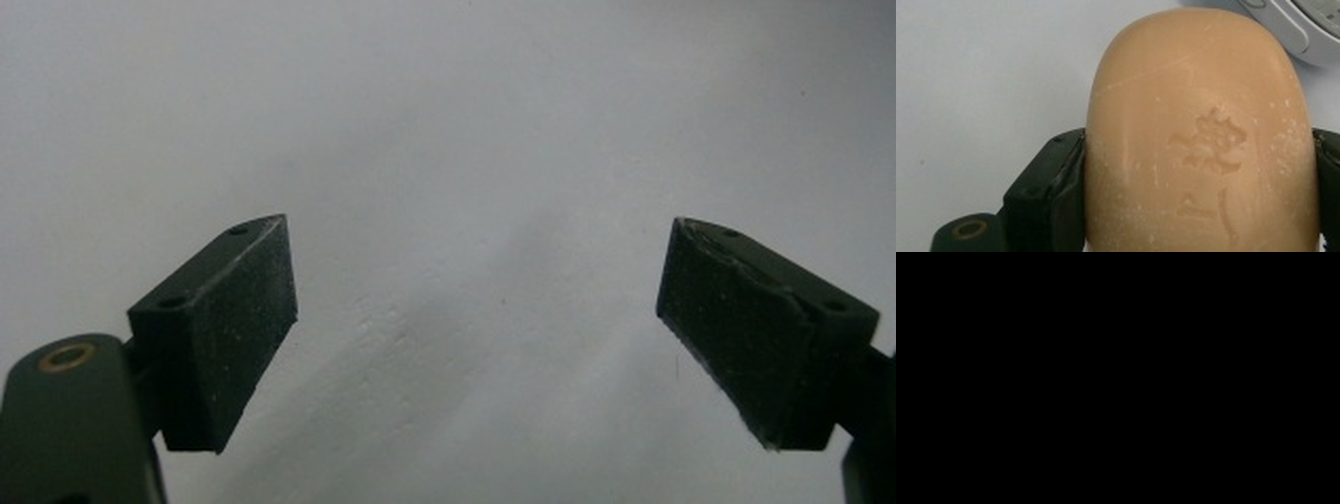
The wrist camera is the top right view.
(1) Is the point at (1072, 53) nearer to the point the photo was taken from than the point at (1116, 133)?
1) No
2) Yes
Solution: 1) No
(2) which is deeper the point at (1109, 171) or the point at (1013, 178)
1) the point at (1013, 178)
2) the point at (1109, 171)
Solution: 1) the point at (1013, 178)
(3) Depth reading at the point at (1158, 38)?
1) 8.0 cm
2) 12.5 cm
Solution: 1) 8.0 cm
(4) Please tell me the depth of the point at (1153, 31) as seen from the camera.
1) 3.4 cm
2) 12.6 cm
3) 5.3 cm
4) 8.2 cm
Solution: 4) 8.2 cm
(5) For the log: distance between the point at (1153, 31) and the point at (1072, 53)?
1) 15.0 cm
2) 22.7 cm
3) 9.9 cm
Solution: 1) 15.0 cm
(6) What's the range from the camera to the point at (997, 67)?
1) 6.7 cm
2) 22.4 cm
3) 12.2 cm
Solution: 2) 22.4 cm
(7) What's the as-the-crow-flies distance from the point at (997, 67) to the point at (1013, 178)?
1) 3.7 cm
2) 6.6 cm
Solution: 2) 6.6 cm
